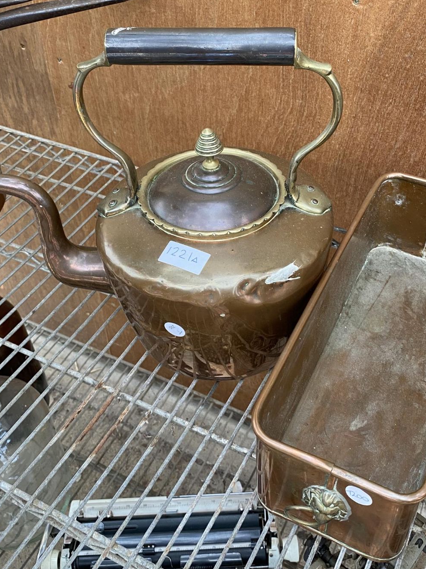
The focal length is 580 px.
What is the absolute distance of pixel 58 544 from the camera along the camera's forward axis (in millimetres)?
904

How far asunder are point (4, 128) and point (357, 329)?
66 centimetres

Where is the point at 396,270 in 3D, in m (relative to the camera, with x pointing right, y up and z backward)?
(0.23, 0.02, -0.71)

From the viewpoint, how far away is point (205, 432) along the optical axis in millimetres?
632

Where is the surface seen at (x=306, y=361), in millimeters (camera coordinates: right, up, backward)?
(95, -77, -589)

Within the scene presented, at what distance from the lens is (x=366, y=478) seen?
52cm

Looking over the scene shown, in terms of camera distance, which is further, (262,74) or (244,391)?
(244,391)

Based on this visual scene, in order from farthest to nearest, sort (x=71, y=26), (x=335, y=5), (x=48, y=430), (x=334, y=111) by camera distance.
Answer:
(x=48, y=430) > (x=71, y=26) > (x=335, y=5) > (x=334, y=111)

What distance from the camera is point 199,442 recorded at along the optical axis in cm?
120

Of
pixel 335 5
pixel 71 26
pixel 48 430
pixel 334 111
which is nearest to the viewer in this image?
pixel 334 111

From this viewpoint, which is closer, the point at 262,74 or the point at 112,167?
the point at 262,74

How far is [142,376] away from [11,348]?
418 millimetres

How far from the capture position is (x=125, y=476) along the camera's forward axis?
3.71ft

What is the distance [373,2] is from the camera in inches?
23.4

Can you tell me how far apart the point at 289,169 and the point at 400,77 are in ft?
0.63

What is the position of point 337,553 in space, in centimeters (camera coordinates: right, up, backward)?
(14, -30, -66)

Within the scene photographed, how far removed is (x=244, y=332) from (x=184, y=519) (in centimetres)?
17

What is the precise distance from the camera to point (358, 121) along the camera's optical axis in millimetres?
689

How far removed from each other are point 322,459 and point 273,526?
328 mm

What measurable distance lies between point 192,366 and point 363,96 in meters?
0.37

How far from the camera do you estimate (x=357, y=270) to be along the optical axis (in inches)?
27.1

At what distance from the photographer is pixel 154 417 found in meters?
1.24

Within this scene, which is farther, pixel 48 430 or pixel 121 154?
pixel 48 430
